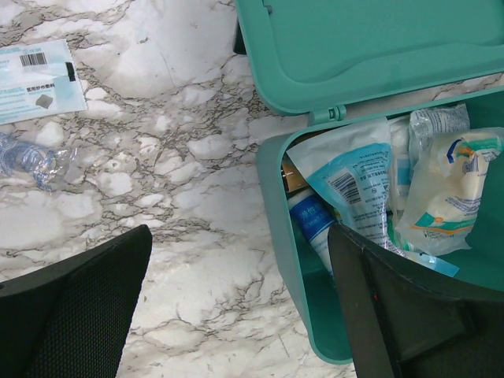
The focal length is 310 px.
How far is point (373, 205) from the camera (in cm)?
22.3
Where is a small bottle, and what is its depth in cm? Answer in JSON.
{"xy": [313, 220], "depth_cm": 27.3}
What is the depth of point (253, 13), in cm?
19.1
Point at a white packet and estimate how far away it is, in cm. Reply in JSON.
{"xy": [439, 214], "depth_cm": 22.5}
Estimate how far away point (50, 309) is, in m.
0.07
